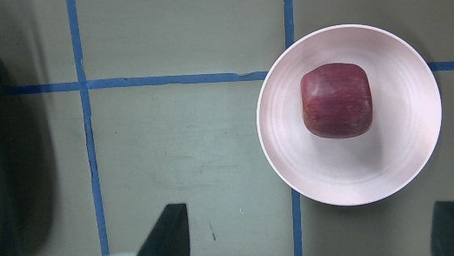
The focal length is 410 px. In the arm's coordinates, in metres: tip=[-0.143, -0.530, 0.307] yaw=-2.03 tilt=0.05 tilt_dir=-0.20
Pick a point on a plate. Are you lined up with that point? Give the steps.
Plate: pixel (361, 170)
Going straight down, the gripper lands at: (300, 114)
Offset right in the image ≈ 0.070 m
Offset up in the image ≈ -0.074 m
Image right, in the arm's axes = (cos(yaw), sin(yaw)) = (cos(-2.03), sin(-2.03)) = (-0.443, -0.896)
Image up, in the arm's axes = (-sin(yaw), cos(yaw)) = (0.896, -0.443)
Move = offset right * image right + offset up * image up = 0.070 * (-0.443, -0.896) + (-0.074) * (0.896, -0.443) = (-0.097, -0.030) m
New position = tip + move = (-0.143, -0.530) + (-0.097, -0.030) = (-0.240, -0.560) m
Length of the move = sqrt((-0.097)^2 + (-0.030)^2) = 0.102 m
Lined up (within 0.02 m)? 0.102 >= 0.02, so no
